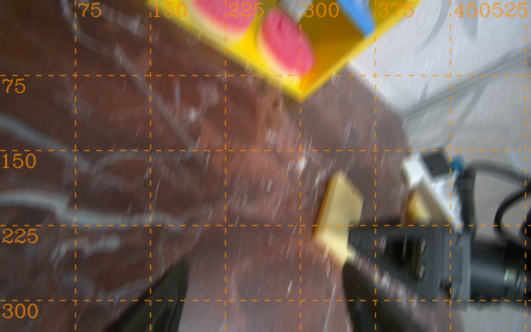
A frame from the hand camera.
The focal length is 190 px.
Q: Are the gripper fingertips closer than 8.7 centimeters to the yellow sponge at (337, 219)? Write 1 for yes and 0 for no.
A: 0
